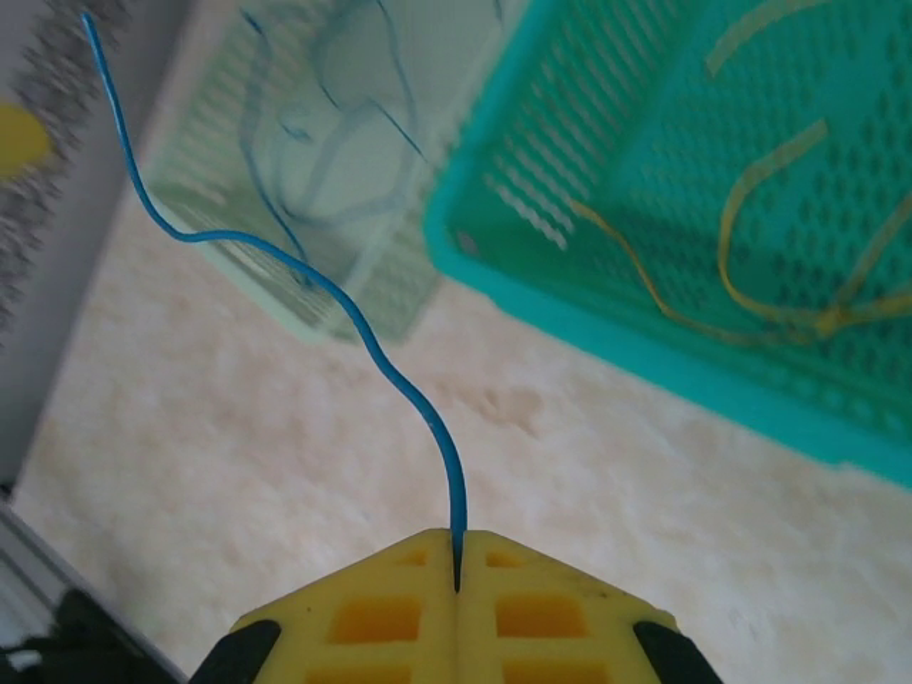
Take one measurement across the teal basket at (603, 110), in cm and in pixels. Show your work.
Physical size ≈ 21.3 cm
Edges: (429, 242), (867, 242)
Size in the image = 867 − 429 = 438 px
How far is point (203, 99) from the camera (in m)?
0.442
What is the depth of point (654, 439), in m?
0.303
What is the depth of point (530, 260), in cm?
31.2
